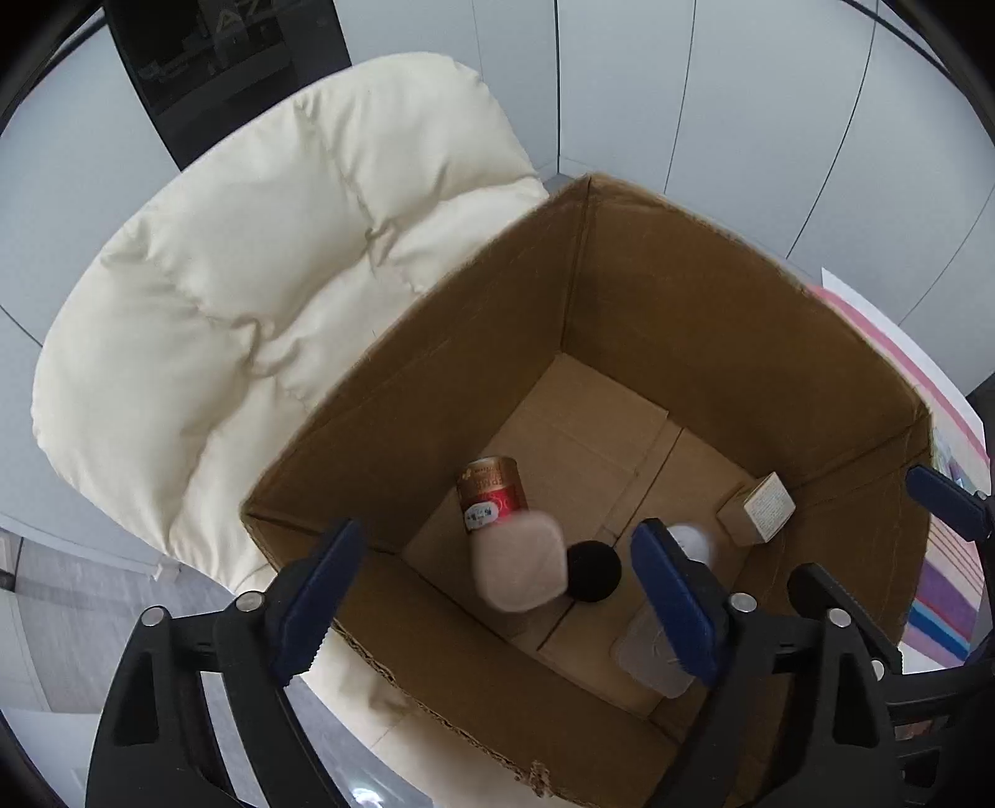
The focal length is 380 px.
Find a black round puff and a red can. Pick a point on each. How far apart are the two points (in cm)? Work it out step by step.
Black round puff: pixel (593, 571), depth ≈ 30.0 cm
Red can: pixel (490, 493), depth ≈ 29.0 cm
Offset in the image plane ≈ 11.3 cm
Depth offset = 30.0 − 29.0 = 1.0 cm
Total distance = √(offset in the image plane² + depth offset²) = √(11.3² + 1.0²) = 11.3 cm
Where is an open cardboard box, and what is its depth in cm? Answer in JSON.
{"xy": [714, 298], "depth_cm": 22.1}
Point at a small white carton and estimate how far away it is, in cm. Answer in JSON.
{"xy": [755, 509], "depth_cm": 26.9}
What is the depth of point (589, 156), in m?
1.116
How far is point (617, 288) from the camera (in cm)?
27.6
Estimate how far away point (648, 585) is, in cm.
9.7
